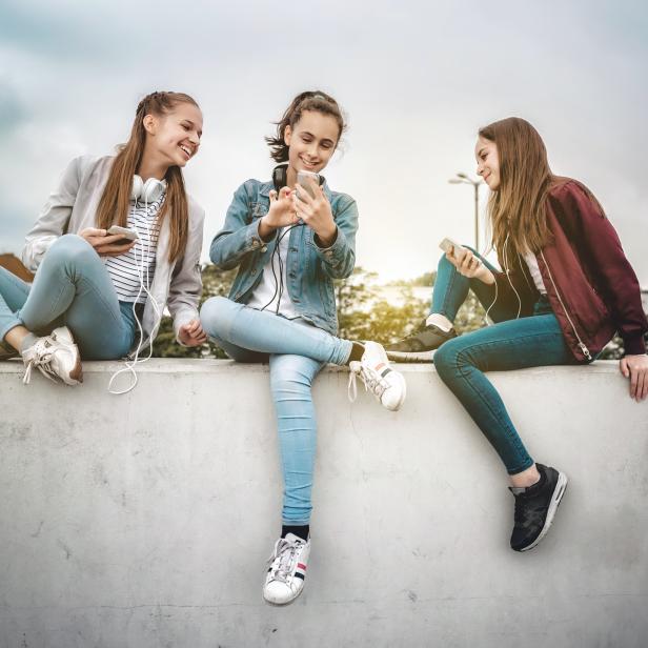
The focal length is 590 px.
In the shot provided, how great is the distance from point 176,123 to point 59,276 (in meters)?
0.91

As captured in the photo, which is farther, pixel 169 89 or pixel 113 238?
pixel 169 89

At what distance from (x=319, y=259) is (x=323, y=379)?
1.74ft

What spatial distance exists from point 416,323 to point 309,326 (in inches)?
178

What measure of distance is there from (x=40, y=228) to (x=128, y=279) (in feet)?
1.36

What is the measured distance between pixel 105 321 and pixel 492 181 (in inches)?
66.0

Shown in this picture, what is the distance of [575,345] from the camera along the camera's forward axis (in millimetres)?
2279

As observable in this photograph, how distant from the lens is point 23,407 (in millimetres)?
2199

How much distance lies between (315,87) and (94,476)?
189 cm

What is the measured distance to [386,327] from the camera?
6523 mm

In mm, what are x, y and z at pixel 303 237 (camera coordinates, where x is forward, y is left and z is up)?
(2484, 86, 365)

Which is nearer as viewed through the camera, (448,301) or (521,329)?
(521,329)

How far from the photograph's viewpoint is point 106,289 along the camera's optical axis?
2.14m

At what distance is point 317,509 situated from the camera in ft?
7.21

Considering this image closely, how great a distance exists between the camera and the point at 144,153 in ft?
8.59

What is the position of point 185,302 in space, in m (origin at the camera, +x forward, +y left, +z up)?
(2.62, 0.62, 0.10)

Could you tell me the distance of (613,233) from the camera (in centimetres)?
228

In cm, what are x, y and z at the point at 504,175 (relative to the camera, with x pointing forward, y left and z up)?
(248, -76, 63)

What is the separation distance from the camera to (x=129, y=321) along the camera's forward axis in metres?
2.47

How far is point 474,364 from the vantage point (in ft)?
7.31
